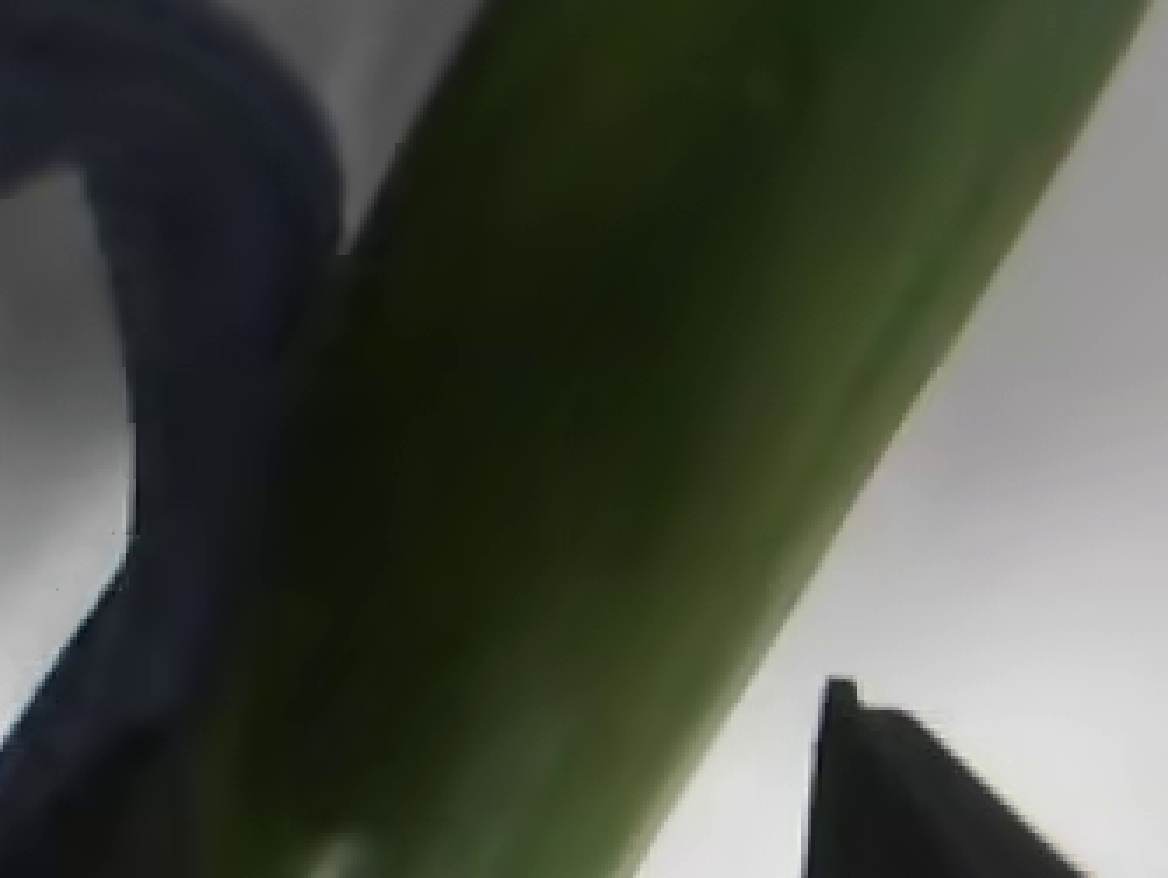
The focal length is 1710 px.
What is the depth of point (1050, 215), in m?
0.16
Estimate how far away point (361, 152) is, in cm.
16.5
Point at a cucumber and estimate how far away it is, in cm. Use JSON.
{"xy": [792, 54], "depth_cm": 11.8}
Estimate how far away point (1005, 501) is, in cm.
16.6
